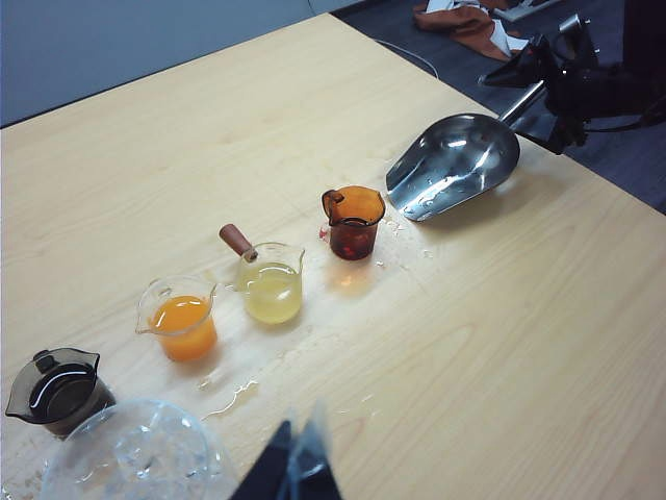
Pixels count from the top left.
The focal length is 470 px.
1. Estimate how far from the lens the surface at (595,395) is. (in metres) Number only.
0.437
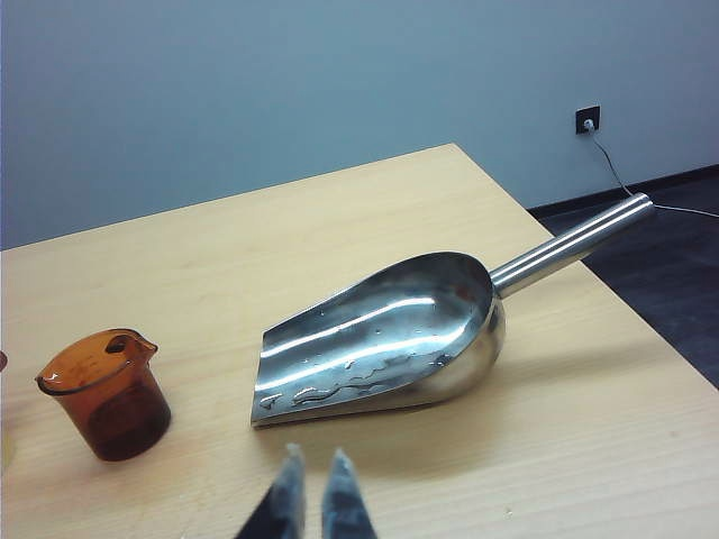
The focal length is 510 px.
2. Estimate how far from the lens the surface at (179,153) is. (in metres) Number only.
1.706
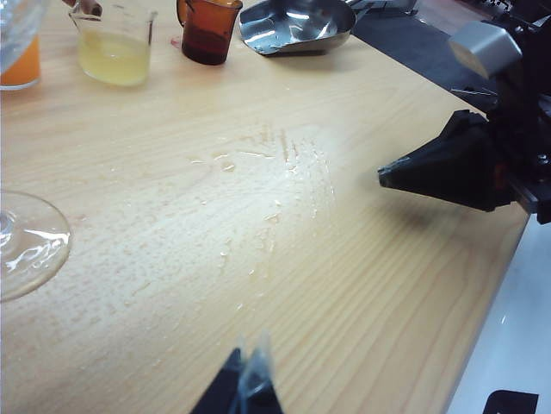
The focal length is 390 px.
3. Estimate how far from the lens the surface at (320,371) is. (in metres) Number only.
0.210
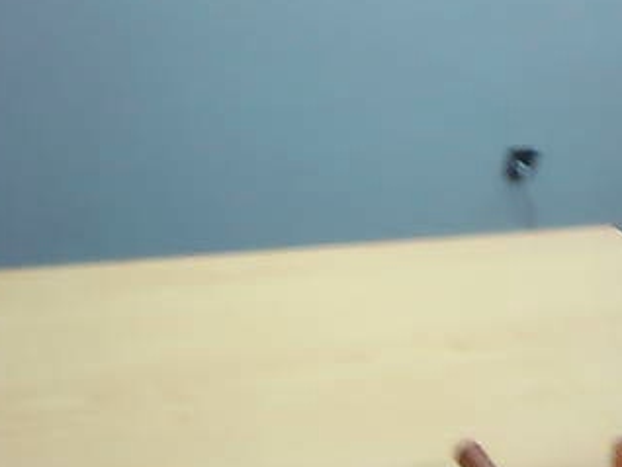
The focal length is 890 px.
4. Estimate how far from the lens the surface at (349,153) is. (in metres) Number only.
2.201
